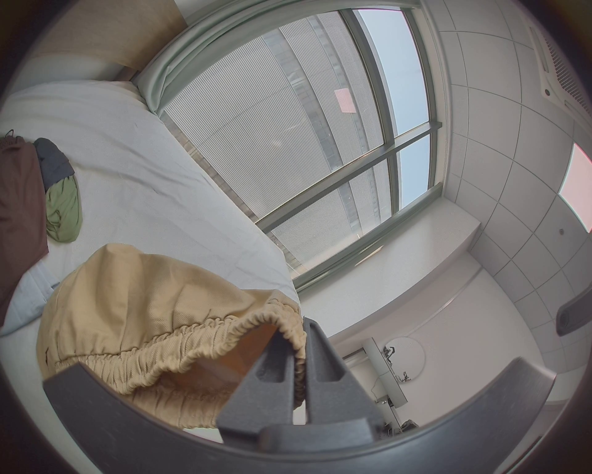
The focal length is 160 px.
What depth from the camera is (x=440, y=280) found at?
193.4cm

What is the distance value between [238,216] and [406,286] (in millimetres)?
1999

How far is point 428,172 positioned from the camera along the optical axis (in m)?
1.877

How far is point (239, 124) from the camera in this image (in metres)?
1.002

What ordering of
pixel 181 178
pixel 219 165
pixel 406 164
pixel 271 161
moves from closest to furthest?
1. pixel 181 178
2. pixel 219 165
3. pixel 271 161
4. pixel 406 164

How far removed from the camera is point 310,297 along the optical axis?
2.115 meters

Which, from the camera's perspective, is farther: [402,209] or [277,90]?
[402,209]

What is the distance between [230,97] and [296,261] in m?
1.802

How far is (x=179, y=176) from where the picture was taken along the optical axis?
66.1 centimetres

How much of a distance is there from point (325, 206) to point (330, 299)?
1191mm

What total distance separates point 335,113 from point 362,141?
42.8cm

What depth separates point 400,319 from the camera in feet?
6.429

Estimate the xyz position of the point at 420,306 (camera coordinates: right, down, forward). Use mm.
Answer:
(1891, 1053, 1905)

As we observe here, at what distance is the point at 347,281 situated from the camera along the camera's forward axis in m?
2.025

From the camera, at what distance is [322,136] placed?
1262 mm

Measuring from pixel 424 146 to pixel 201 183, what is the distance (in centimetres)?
254.6

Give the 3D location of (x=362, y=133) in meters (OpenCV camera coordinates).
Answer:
(0.657, -1.024, 1.338)

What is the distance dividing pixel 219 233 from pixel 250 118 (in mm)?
896

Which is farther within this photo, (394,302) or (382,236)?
(382,236)

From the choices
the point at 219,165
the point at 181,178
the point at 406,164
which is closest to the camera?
the point at 181,178

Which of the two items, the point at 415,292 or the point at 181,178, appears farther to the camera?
the point at 415,292

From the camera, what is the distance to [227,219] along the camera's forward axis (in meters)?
0.951

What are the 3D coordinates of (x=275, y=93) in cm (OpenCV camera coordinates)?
(-14.7, -106.4, 93.2)
